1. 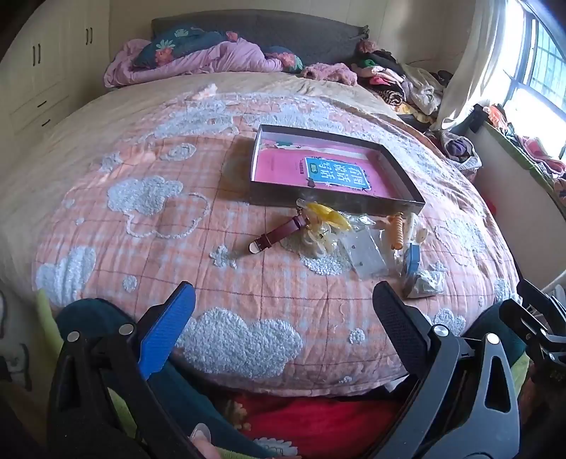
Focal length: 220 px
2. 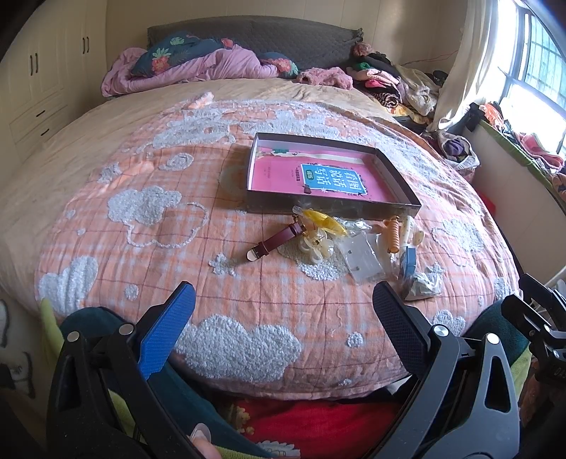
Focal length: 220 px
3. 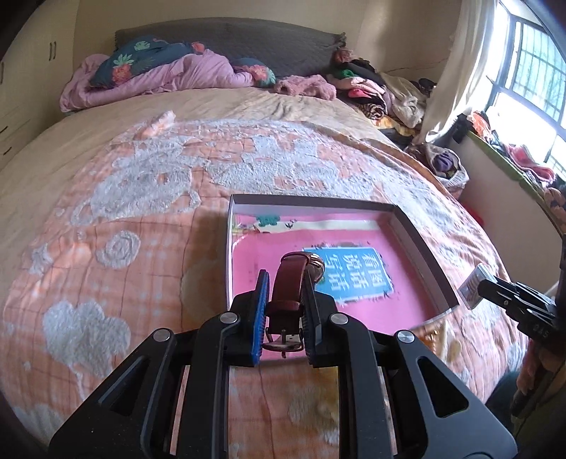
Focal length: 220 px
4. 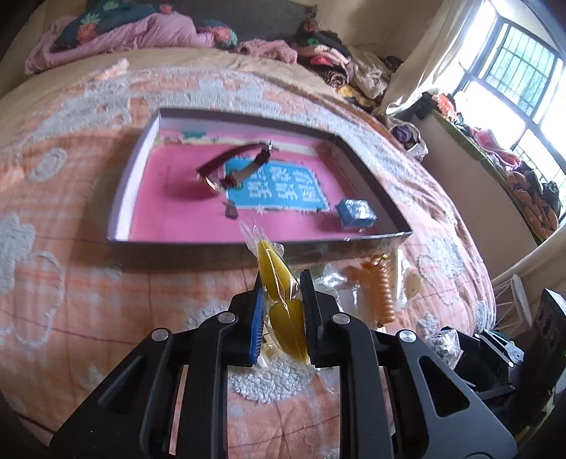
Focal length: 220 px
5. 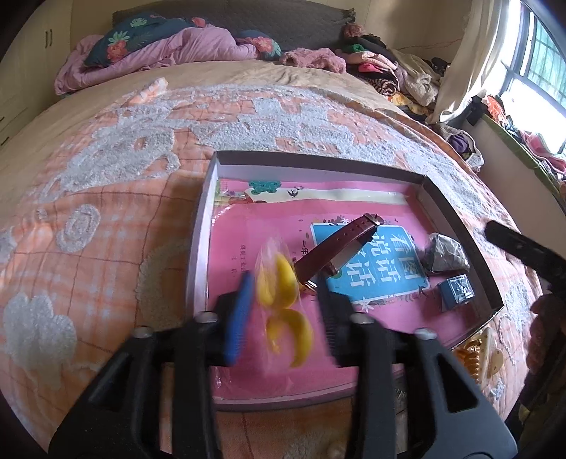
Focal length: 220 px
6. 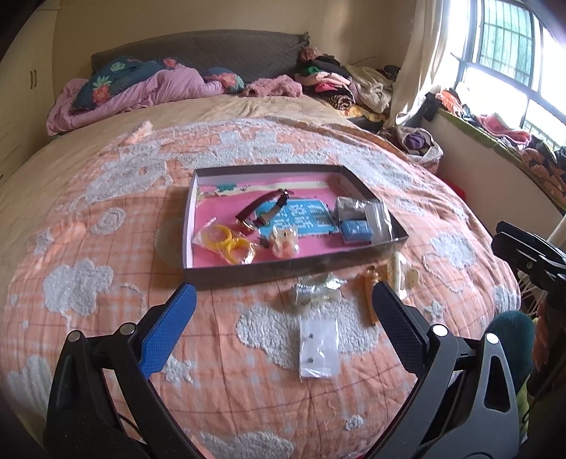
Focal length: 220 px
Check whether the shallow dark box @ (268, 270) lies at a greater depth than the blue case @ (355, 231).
no
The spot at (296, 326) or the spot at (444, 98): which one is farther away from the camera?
spot at (444, 98)
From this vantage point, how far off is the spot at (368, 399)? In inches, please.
6.2
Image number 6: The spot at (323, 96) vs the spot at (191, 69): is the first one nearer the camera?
no
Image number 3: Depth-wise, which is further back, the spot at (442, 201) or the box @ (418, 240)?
spot at (442, 201)
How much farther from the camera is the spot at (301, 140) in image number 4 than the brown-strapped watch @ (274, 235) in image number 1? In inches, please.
3.4
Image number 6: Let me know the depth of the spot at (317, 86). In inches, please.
57.5
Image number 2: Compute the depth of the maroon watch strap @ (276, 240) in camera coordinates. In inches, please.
10.4
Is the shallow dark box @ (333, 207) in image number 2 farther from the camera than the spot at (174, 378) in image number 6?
yes
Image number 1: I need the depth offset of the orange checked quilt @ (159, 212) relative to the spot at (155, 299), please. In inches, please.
2.9
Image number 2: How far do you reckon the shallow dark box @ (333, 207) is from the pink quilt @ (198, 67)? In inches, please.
58.3
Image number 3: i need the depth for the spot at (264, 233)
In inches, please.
12.1
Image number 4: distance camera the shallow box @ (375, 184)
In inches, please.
11.4
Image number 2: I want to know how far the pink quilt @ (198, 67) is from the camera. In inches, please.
44.4
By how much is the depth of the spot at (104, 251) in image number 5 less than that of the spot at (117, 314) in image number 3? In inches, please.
1.0
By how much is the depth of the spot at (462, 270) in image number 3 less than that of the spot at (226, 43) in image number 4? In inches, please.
26.6
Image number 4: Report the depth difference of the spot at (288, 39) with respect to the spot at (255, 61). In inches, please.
19.1
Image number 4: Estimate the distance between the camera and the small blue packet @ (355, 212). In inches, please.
9.2
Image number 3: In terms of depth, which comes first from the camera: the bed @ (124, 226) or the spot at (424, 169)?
bed @ (124, 226)
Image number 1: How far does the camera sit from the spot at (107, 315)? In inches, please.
7.1
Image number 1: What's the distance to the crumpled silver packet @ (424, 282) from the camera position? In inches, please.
9.2
